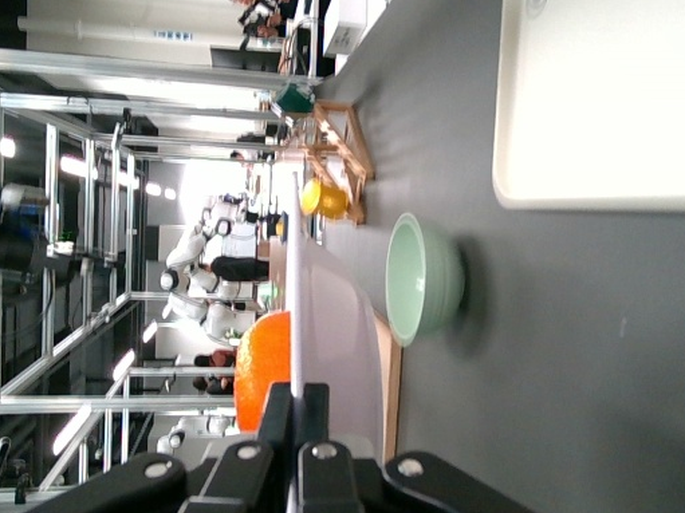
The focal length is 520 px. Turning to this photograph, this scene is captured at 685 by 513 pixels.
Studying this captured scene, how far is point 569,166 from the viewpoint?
0.370 m

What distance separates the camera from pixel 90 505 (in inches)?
3.91

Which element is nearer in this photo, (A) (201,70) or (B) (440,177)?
(B) (440,177)

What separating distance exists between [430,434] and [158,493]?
0.556 meters

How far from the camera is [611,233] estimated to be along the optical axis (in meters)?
0.328

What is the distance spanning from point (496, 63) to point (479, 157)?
89mm

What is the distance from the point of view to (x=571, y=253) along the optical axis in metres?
0.367

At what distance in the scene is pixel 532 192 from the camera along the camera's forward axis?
0.415 meters

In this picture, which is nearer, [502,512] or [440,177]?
[502,512]

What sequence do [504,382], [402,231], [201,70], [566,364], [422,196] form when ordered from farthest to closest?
1. [201,70]
2. [422,196]
3. [402,231]
4. [504,382]
5. [566,364]

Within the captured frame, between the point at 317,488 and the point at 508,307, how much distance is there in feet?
1.232

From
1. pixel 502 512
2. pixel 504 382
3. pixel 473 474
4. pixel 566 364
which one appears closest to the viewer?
pixel 502 512

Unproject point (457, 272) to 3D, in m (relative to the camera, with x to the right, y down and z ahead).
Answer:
(0.112, 0.015, 0.513)

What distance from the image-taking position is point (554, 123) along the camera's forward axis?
0.387 meters

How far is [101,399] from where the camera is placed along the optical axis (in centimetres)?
204.9

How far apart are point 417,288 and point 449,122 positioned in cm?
19.3

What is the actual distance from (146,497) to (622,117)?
0.327m

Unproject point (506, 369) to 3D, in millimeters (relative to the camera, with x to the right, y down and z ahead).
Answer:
(140, 96, 453)

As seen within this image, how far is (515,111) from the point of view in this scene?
17.48 inches

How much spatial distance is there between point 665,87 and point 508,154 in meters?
0.175

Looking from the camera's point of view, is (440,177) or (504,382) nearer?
(504,382)

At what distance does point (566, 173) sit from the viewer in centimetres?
37.2

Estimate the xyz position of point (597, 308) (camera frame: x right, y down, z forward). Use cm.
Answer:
(16.4, 3.3, 34.0)
